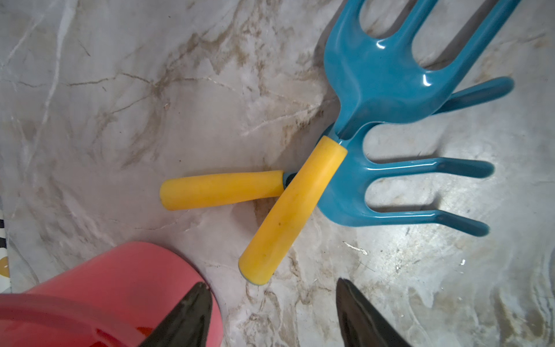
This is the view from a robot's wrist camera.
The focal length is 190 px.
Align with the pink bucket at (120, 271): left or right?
Left

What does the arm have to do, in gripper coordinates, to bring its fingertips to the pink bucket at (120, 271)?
Left: 12.5 cm, down: 4.4 cm and forward: 4.8 cm

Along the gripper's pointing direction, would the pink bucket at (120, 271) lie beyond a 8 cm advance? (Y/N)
N

